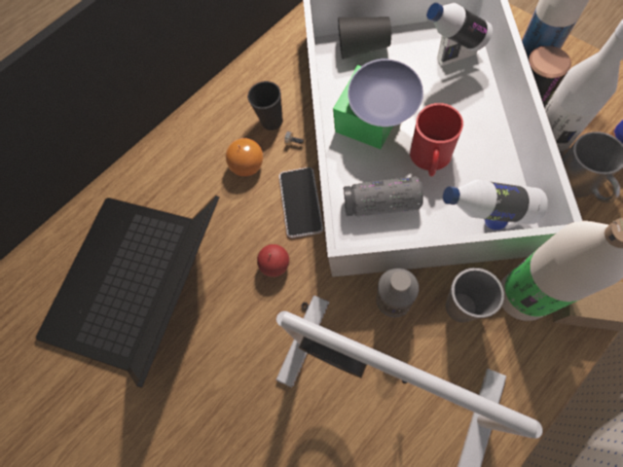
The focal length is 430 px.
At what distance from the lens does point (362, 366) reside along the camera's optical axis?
567 mm

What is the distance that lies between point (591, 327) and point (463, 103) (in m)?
0.494

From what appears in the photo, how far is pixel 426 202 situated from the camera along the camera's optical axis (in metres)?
0.831

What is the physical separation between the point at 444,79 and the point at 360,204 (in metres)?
0.377

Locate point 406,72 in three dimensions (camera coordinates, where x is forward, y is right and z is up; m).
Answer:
(0.811, 0.180, 0.306)

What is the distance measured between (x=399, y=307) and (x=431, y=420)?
19.4 cm

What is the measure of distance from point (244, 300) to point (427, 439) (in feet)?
1.280

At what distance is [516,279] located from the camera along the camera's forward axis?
2.192ft

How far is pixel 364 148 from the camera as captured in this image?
2.918 feet

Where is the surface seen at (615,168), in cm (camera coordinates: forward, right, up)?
(75.2, 53.5, 11.4)

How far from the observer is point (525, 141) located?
0.807 m

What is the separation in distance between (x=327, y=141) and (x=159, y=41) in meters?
0.383

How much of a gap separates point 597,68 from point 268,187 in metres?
0.590

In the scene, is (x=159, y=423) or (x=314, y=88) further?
(x=314, y=88)

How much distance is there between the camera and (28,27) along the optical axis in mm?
2108

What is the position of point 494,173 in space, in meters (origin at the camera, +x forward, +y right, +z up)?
(0.839, 0.360, 0.117)

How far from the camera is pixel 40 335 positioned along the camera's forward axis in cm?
80.3

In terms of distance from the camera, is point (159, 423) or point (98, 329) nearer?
point (159, 423)

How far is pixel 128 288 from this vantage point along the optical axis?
818 mm

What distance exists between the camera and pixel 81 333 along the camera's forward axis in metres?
0.795
